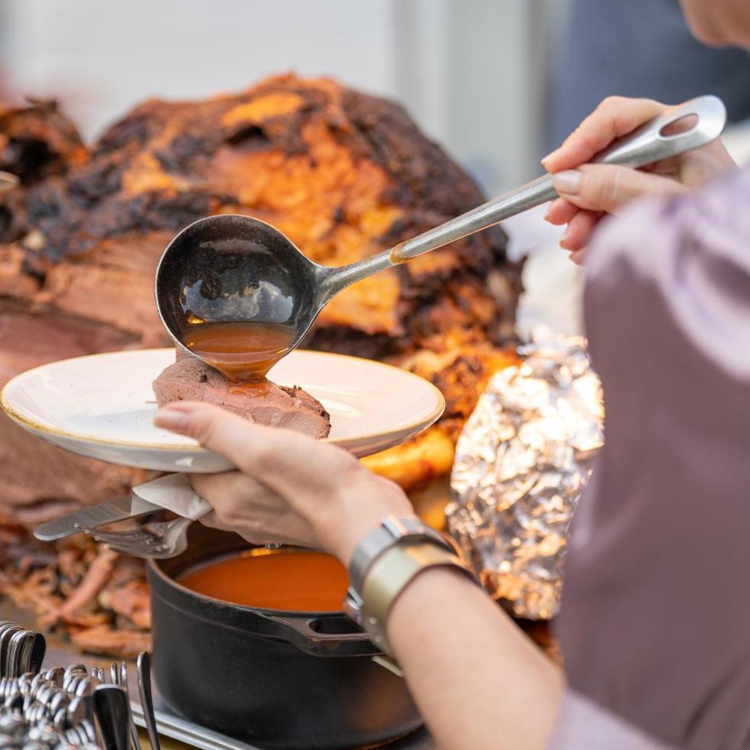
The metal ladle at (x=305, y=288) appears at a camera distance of 35.0 in.
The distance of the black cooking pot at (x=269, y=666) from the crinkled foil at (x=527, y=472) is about 8.7 in.
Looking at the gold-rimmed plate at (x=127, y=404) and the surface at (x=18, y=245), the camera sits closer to the gold-rimmed plate at (x=127, y=404).
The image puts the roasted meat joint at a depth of 45.0 in.
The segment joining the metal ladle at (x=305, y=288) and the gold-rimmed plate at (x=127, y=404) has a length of 4.9 in.
